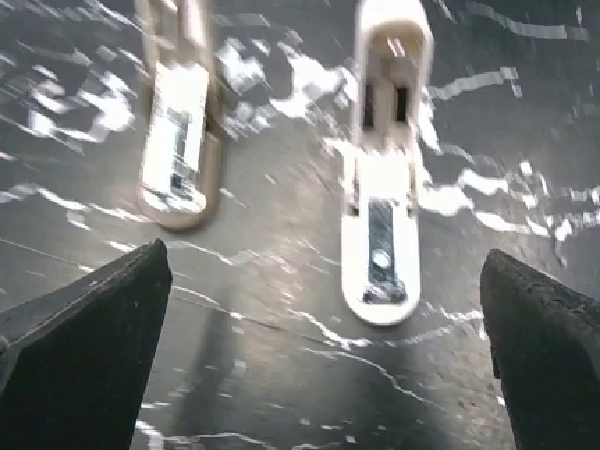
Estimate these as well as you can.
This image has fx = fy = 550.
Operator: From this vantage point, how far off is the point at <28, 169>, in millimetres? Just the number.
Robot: 223
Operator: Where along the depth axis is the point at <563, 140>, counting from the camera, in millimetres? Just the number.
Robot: 217
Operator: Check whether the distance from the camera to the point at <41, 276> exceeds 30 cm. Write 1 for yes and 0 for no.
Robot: 0
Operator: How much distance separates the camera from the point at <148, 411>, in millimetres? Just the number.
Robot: 198
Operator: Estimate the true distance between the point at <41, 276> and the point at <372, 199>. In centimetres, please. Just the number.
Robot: 12.8
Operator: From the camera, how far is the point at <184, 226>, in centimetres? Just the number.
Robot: 21.2
